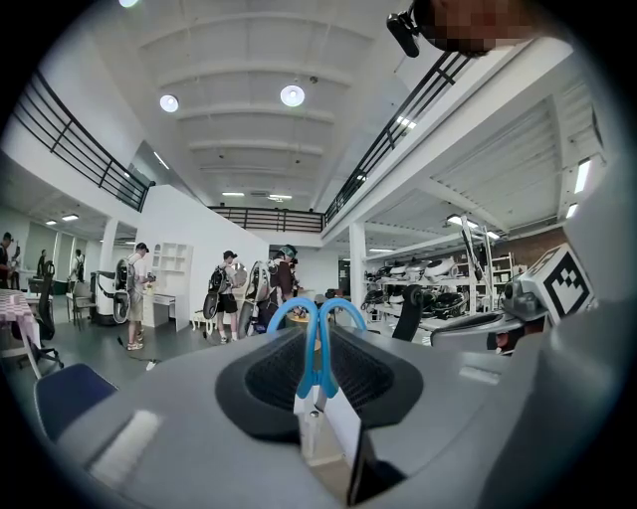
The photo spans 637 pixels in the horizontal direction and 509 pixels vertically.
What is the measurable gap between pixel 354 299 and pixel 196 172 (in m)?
7.820

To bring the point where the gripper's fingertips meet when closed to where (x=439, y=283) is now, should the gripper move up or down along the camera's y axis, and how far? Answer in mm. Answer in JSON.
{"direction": "down", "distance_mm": 240}

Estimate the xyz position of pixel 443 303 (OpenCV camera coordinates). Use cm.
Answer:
(135.9, 53.6, 131.0)

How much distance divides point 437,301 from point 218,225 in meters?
4.334

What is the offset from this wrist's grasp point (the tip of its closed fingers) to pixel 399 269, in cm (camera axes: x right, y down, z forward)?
(115.1, 16.7, 186.6)

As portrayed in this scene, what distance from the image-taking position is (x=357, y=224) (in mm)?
3033

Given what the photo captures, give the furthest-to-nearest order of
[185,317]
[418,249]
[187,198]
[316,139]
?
1. [316,139]
2. [187,198]
3. [185,317]
4. [418,249]

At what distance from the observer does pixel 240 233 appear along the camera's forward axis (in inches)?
132.59

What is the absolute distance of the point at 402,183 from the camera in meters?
1.644

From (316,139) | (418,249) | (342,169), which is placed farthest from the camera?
(342,169)

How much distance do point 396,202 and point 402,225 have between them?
4.792ft

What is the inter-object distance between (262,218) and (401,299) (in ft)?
15.988

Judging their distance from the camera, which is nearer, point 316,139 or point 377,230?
point 377,230

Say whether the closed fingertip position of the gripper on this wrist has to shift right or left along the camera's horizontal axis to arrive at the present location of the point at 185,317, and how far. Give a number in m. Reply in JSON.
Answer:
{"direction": "left", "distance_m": 2.927}

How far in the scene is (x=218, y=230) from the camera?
3.199m

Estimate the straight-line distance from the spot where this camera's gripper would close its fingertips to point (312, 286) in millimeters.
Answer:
5847

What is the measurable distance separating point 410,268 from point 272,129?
5893 millimetres

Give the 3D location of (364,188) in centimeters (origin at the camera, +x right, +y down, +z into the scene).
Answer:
(80.5, -113.6, 240.1)

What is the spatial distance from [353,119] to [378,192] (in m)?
2.895

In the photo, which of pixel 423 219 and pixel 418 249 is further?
pixel 423 219

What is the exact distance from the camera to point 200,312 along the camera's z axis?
8.449ft

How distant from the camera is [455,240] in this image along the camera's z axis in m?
1.130

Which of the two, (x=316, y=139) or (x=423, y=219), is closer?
(x=423, y=219)

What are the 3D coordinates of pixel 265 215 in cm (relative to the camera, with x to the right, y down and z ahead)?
(-188.5, -141.0, 514.9)

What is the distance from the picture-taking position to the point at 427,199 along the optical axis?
93.02 inches

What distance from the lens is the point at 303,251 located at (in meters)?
6.007

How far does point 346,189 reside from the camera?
3.902 metres
